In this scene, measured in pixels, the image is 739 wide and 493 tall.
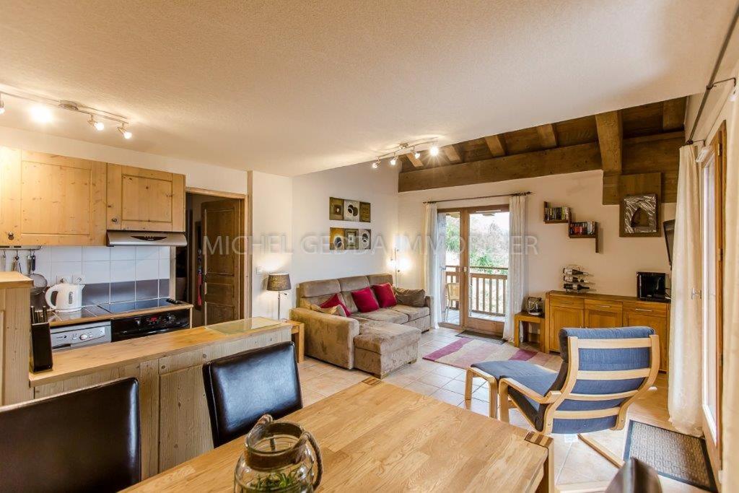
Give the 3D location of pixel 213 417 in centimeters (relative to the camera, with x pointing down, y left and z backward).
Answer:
(69, 63, -137)

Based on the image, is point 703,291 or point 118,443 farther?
point 703,291

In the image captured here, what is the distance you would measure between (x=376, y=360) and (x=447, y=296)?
291 cm

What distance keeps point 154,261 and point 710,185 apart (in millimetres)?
5070

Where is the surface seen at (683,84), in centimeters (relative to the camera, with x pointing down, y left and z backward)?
(-94, -182, -196)

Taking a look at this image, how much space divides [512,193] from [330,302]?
3305 mm

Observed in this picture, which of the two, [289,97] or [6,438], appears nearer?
[6,438]

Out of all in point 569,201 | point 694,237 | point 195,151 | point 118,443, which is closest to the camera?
point 118,443

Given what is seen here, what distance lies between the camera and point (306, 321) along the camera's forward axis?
4371 millimetres

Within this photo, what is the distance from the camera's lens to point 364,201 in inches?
238

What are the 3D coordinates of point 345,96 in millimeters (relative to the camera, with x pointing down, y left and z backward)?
(-946, 152, -2135)

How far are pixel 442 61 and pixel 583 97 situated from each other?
105 cm

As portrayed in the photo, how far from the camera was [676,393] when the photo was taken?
2.65 m

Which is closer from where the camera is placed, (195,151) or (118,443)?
(118,443)

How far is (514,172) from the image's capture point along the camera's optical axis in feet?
17.5

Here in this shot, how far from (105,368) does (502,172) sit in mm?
5418

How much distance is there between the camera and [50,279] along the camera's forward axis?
297 centimetres

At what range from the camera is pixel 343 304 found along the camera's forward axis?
4848 millimetres

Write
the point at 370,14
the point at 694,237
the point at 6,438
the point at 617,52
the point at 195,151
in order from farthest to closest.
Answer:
the point at 195,151
the point at 694,237
the point at 617,52
the point at 370,14
the point at 6,438

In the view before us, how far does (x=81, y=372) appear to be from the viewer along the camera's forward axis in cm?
152

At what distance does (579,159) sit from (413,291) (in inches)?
123

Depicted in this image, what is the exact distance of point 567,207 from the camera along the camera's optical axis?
4.86m

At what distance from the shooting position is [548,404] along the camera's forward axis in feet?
6.48
